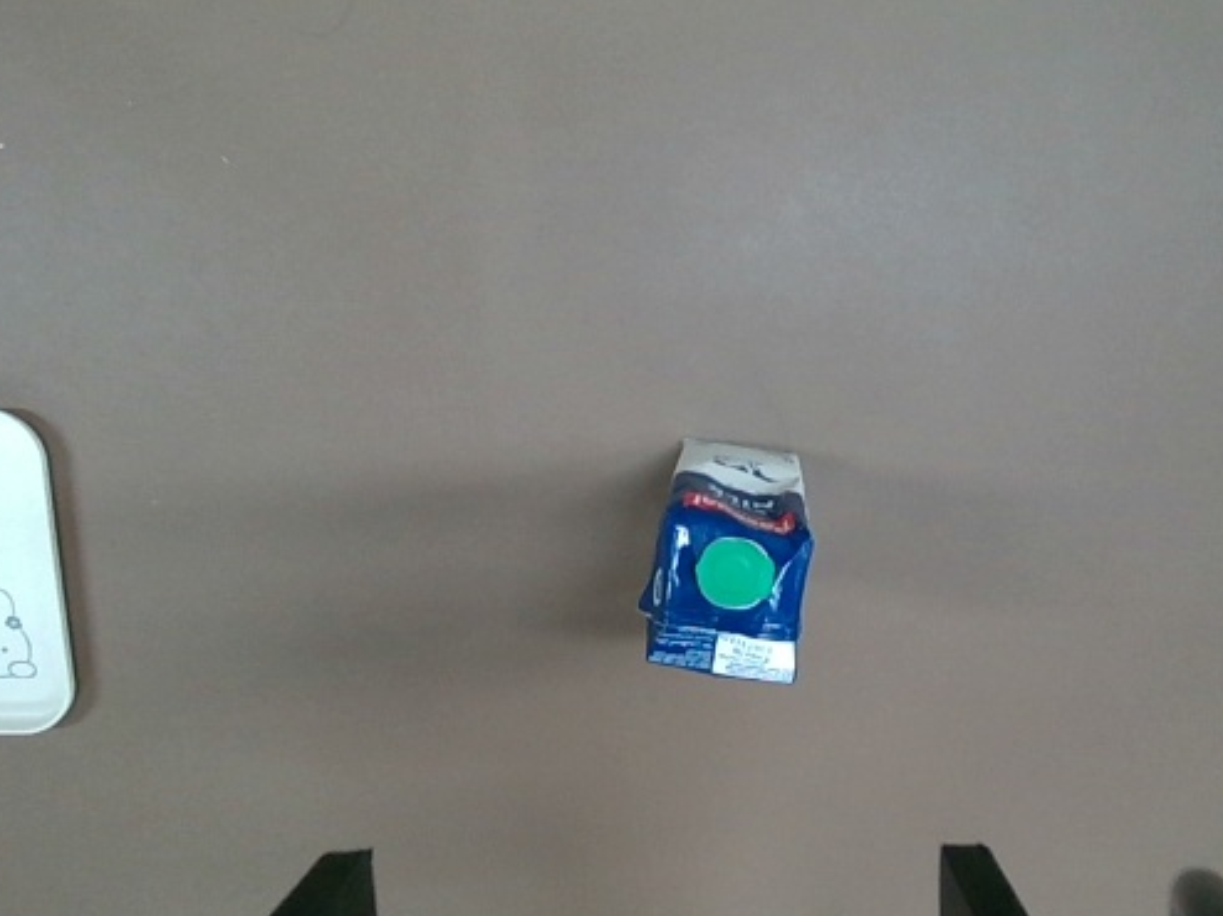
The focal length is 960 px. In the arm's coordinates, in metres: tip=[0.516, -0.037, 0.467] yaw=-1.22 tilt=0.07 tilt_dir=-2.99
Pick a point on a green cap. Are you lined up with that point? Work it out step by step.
Green cap: at (734, 573)
Where the gripper would land: (699, 535)
Gap right in the picture: about 0.016 m
Gap up in the picture: about -0.015 m
Picture right, in the arm's axes = (cos(yaw), sin(yaw)) = (cos(-1.22), sin(-1.22)) = (0.344, -0.939)
Picture up, in the arm's axes = (-sin(yaw), cos(yaw)) = (0.939, 0.344)
Move = gap right * picture right + gap up * picture up = 0.016 * (0.344, -0.939) + (-0.015) * (0.939, 0.344) = (-0.009, -0.020) m
Goal = tip + move = (0.516, -0.037) + (-0.009, -0.020) = (0.507, -0.057) m
Distance to move = sqrt((-0.009)^2 + (-0.020)^2) = 0.022 m
Lined up (within 0.02 m)? 0.022 >= 0.02, so no
